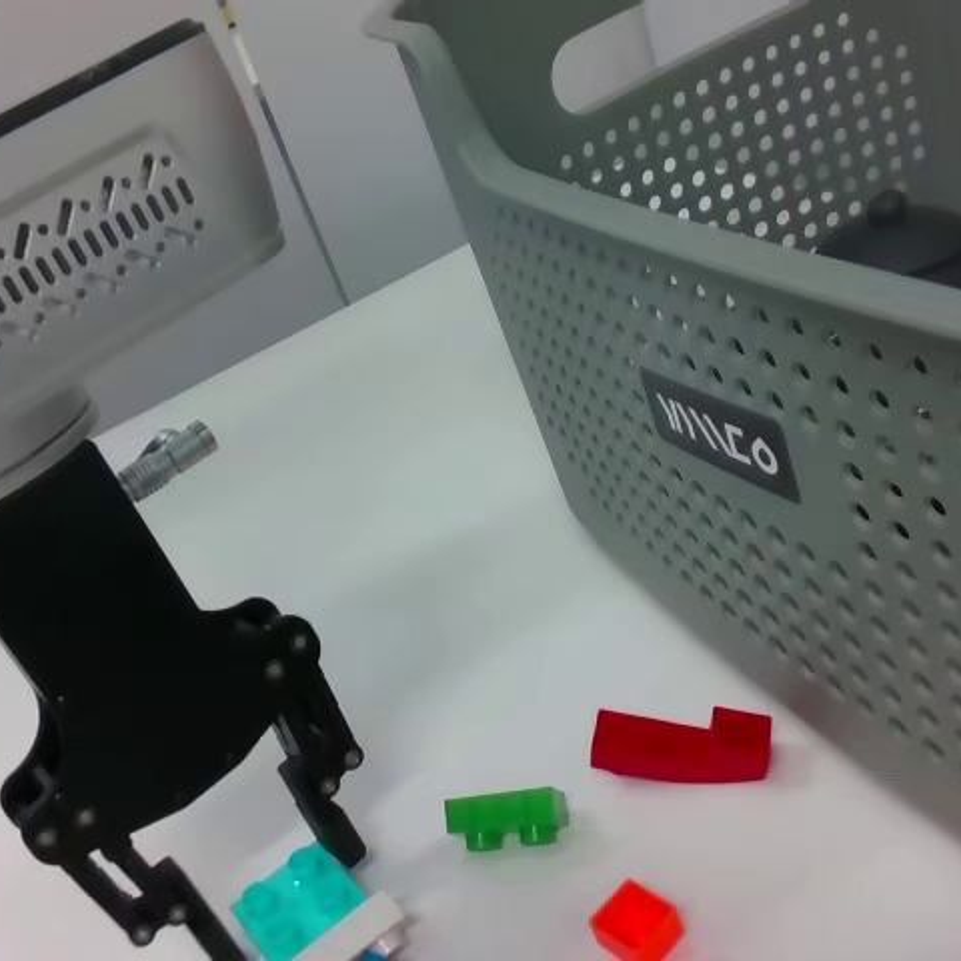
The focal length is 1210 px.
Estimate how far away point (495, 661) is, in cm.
40.8
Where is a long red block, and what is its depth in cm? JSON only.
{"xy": [635, 745], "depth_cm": 34.0}
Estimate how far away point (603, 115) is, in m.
0.428
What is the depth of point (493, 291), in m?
0.390
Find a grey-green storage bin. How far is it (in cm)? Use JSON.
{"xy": [843, 555], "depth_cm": 26.6}
